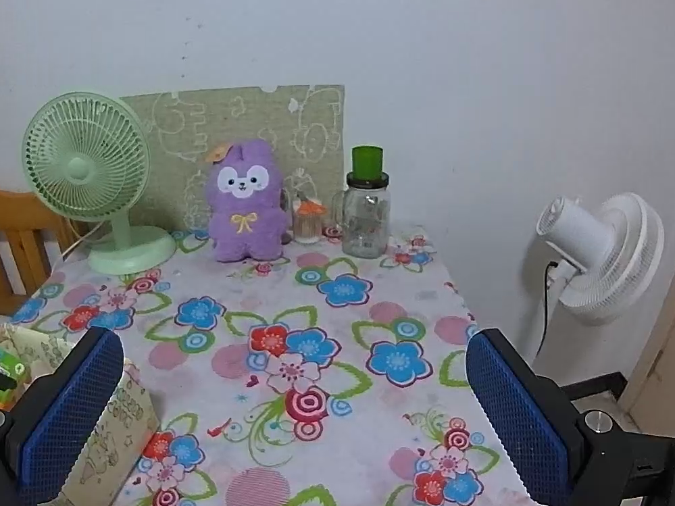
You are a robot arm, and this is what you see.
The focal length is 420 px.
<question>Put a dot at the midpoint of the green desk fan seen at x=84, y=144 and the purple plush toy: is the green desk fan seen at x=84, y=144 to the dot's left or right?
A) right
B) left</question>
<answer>B</answer>
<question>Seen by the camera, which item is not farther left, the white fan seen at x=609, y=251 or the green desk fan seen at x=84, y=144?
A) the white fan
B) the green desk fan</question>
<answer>A</answer>
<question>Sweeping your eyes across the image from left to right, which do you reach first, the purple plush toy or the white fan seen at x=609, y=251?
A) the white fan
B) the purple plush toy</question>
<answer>B</answer>
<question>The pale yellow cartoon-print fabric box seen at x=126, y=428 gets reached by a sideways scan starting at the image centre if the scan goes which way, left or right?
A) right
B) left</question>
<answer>B</answer>
